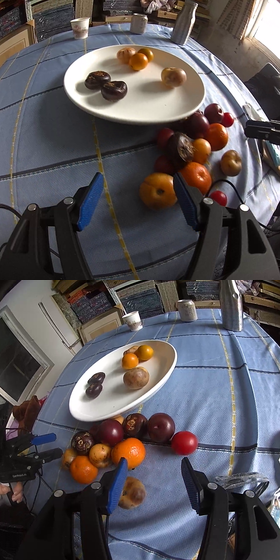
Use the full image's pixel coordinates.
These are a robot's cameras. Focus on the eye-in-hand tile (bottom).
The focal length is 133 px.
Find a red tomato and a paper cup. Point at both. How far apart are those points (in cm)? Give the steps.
Red tomato: at (184, 442), depth ≈ 15.4 cm
Paper cup: at (132, 321), depth ≈ 40.4 cm
Difference across the image ≈ 46.3 cm
Depth difference = 40.4 - 15.4 = 25.0 cm
Straight-line distance = √(difference across the image² + depth difference²) = √(46.3² + 25.0²) = 52.6 cm
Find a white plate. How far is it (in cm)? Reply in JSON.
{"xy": [85, 411], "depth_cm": 24.0}
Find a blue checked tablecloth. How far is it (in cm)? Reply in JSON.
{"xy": [240, 387], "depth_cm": 18.8}
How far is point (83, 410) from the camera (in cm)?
24.0
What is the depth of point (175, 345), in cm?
30.1
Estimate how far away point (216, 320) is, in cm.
33.1
